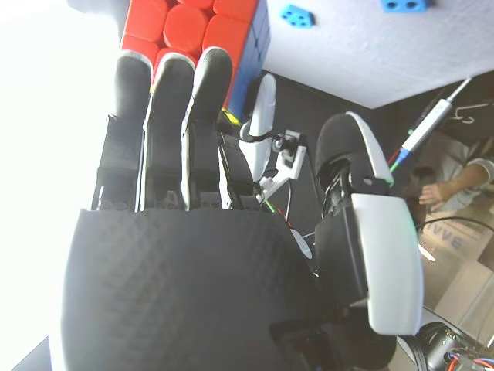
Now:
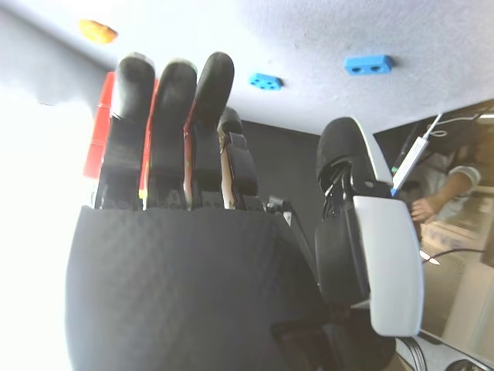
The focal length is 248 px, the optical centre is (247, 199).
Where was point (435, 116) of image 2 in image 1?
[463, 80]
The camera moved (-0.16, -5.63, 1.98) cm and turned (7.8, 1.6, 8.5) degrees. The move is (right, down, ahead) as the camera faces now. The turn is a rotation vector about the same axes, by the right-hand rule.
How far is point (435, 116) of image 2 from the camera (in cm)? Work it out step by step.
In image 1: (463, 80)
Lens distortion: too large to triangulate
Estimated depth ≈ 44.9 cm
